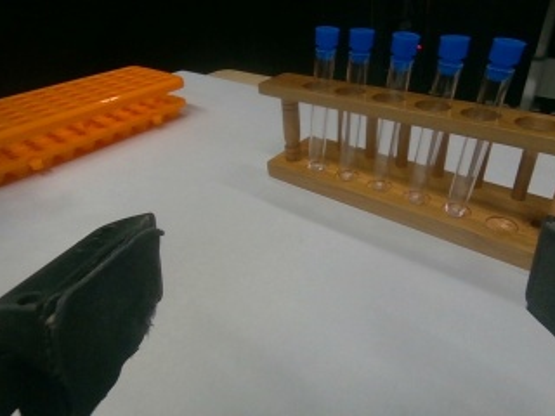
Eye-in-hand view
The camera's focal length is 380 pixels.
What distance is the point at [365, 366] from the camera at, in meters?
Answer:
~0.184 meters
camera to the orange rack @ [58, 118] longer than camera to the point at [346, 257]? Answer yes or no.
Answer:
Yes
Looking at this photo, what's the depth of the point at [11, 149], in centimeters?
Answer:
~38.4 centimeters
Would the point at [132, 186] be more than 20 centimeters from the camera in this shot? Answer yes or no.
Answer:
Yes
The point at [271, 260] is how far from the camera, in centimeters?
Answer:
~25.5 centimeters
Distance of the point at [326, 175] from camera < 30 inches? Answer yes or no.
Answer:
Yes
